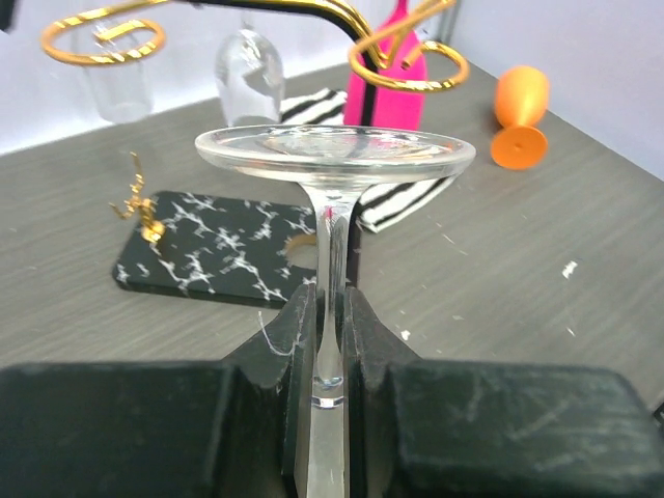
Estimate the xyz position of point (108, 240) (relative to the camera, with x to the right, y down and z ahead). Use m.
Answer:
(-0.264, -0.012, 0.476)

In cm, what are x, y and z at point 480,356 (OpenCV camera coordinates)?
(15.2, 10.8, 41.4)

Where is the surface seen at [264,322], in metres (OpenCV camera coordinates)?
(-0.071, 0.074, 0.422)

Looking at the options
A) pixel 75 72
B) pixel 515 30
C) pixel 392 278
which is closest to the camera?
pixel 392 278

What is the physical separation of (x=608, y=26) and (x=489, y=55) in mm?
232

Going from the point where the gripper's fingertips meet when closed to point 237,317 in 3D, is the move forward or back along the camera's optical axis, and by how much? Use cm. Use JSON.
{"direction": "forward", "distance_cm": 27.3}

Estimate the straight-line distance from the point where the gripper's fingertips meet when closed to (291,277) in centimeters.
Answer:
29.0

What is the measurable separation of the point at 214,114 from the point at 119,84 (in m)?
0.23

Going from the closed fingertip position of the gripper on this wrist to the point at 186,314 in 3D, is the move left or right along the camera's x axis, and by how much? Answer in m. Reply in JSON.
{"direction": "left", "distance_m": 0.150}

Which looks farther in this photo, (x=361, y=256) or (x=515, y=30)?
(x=515, y=30)

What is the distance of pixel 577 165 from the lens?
627mm

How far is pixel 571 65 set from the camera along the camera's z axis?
71.5 centimetres

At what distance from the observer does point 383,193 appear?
53.9cm

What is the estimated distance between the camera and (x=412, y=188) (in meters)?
0.55

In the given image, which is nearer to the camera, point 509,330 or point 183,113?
point 509,330

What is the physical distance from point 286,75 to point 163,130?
10.23 inches

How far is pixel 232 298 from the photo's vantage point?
424 mm

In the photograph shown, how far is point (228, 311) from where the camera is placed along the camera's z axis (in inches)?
16.82

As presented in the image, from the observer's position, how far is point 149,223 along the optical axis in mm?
457

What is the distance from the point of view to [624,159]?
2.116ft

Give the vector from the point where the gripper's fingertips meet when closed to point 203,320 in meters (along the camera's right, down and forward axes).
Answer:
(-0.130, 0.055, 0.270)

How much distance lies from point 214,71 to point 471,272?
0.53m

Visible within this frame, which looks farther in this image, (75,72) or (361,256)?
(75,72)

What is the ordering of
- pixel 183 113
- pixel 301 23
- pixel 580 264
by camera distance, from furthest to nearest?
1. pixel 301 23
2. pixel 183 113
3. pixel 580 264

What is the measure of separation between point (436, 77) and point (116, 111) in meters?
0.58

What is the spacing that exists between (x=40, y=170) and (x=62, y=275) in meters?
0.20

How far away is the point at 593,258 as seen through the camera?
50.7 centimetres
